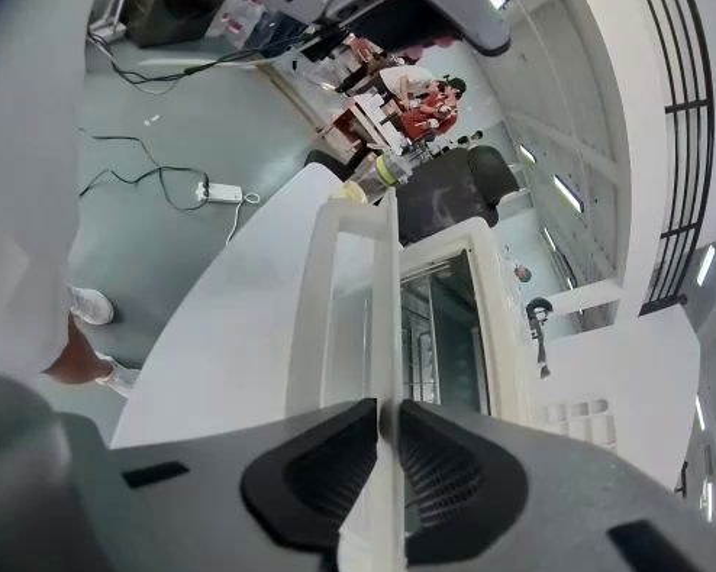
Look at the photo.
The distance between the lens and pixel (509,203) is 480 cm.
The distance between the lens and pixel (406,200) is 108 cm.
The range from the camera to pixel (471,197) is 91 cm.
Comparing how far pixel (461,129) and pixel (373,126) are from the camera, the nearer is pixel (373,126).
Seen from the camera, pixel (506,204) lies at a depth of 485 cm.
